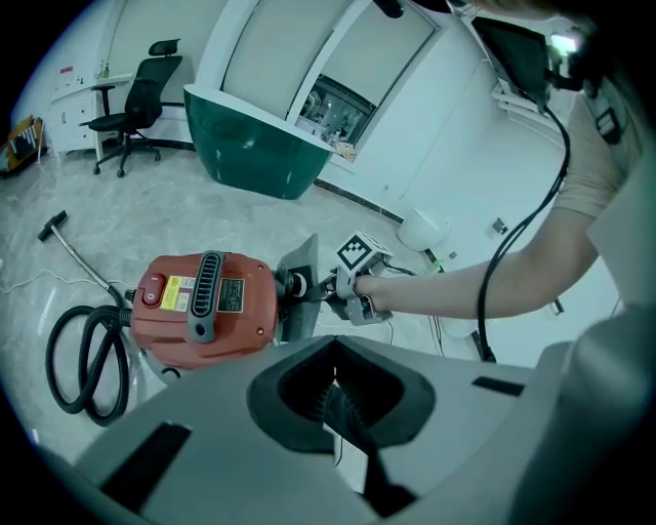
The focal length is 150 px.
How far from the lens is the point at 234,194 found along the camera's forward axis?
1.000 metres

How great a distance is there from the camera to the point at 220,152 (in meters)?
0.780

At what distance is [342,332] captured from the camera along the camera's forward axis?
2.501 feet

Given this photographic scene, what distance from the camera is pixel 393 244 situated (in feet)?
5.742

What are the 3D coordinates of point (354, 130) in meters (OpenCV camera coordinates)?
(0.265, -1.568, 1.514)

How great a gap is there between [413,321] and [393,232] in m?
1.290

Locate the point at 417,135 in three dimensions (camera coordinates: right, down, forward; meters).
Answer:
(1.027, -1.517, 1.413)

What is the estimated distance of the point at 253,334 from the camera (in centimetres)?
20.4

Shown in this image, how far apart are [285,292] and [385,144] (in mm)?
1984

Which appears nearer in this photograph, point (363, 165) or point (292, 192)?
point (292, 192)

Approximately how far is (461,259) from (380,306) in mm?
2190

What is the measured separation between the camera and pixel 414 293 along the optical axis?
226 mm

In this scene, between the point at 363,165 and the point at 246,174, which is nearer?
the point at 246,174

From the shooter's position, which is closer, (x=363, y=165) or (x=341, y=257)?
(x=341, y=257)

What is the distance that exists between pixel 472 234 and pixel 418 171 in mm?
1095

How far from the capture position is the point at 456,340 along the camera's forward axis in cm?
120.4

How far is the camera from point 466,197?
5.446 ft
